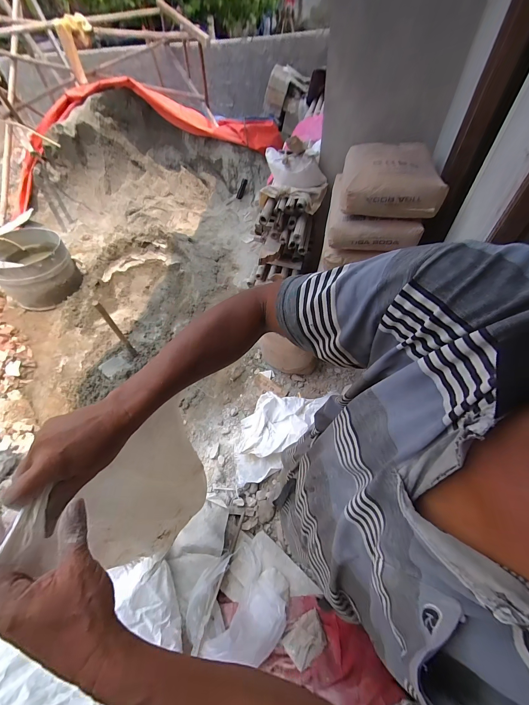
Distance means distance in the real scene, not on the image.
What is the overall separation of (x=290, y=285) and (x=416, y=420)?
0.687 ft

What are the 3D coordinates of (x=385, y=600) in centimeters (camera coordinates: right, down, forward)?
(12.2, 25.1, 27.4)

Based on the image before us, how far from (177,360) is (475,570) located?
1.099 feet

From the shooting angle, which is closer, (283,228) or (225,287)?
(283,228)

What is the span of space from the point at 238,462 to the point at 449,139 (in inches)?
67.71

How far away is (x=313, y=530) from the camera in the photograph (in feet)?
1.359

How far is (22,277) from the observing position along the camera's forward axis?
2.023m

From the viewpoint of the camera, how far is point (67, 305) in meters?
2.241

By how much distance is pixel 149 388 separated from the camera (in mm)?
335

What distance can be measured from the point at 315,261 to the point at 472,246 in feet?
6.210

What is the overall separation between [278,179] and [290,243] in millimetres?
342

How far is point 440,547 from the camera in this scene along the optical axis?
0.635 ft

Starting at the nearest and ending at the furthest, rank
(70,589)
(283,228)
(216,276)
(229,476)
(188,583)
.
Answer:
(70,589) → (188,583) → (229,476) → (283,228) → (216,276)

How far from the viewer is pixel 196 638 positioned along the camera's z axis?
0.872m

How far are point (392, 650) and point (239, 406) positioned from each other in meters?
1.303

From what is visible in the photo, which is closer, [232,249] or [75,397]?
[75,397]

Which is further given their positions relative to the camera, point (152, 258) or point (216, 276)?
point (152, 258)

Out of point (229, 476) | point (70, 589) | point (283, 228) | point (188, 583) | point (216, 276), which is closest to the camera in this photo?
point (70, 589)

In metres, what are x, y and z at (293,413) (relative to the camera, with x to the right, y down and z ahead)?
(0.147, 0.308, 1.360)

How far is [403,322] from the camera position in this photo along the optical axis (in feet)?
0.832

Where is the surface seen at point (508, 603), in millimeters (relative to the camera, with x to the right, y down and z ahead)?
(144, 148, 160)

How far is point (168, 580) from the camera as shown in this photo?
0.931m

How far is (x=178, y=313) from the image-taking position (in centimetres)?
216.5
